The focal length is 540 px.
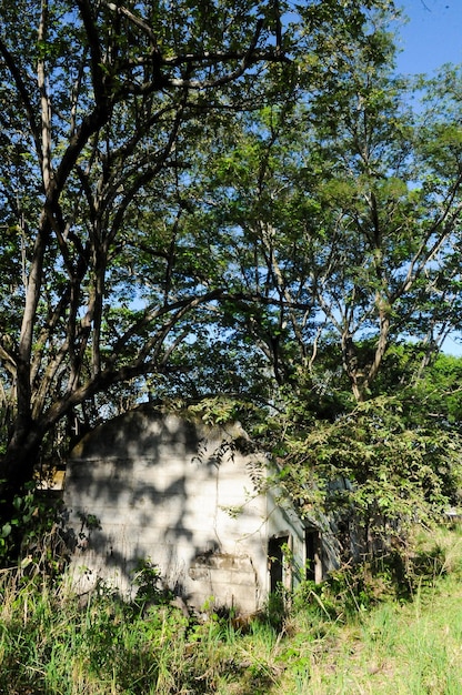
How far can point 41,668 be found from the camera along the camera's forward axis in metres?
4.39

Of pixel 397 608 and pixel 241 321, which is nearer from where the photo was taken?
pixel 397 608

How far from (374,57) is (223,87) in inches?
100

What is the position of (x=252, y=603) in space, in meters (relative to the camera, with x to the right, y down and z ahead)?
(0.34, 4.06, 8.54)

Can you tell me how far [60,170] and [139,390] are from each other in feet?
25.7

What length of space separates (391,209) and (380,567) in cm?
854

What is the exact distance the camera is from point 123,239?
1266 cm

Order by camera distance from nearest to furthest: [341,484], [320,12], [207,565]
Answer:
[320,12]
[207,565]
[341,484]

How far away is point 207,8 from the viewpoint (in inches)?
302

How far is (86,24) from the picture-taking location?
7293mm

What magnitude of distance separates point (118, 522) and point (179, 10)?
8.76 m

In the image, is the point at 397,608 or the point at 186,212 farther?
the point at 186,212

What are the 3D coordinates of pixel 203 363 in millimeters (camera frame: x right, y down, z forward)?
(-891, 527, 17641)

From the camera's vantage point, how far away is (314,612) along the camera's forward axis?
791cm

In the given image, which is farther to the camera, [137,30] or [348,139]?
[348,139]

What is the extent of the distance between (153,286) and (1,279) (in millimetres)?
4086

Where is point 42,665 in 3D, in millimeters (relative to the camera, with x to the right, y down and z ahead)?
(-1497, 2530, 4285)

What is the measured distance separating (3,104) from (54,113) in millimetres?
1023

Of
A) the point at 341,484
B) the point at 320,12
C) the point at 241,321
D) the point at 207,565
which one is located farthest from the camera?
the point at 241,321

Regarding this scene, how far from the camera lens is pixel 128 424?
1041 cm

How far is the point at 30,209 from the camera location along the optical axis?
1131 cm

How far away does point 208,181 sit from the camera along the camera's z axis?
551 inches

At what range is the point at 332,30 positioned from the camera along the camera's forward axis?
28.9 feet
